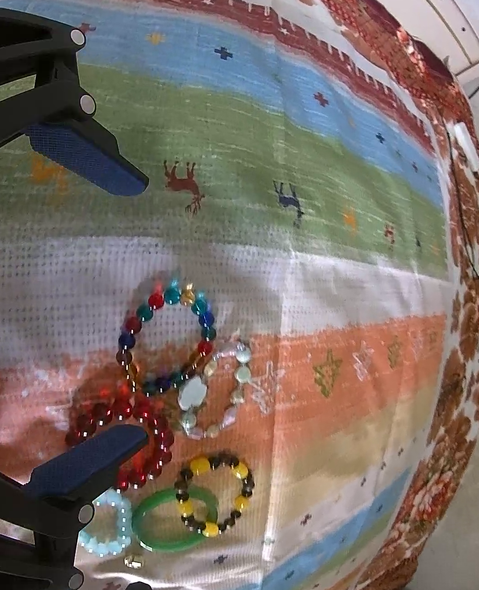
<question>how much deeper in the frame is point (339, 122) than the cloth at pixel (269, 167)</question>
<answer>around 4.9 cm</answer>
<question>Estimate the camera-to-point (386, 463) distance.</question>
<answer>around 34.5 cm</answer>
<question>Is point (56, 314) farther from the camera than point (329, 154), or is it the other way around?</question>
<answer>point (329, 154)</answer>
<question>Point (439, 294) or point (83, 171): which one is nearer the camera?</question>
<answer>point (83, 171)</answer>
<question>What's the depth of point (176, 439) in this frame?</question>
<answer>around 17.0 cm</answer>
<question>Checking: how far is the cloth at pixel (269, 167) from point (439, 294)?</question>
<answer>around 37.7 cm</answer>
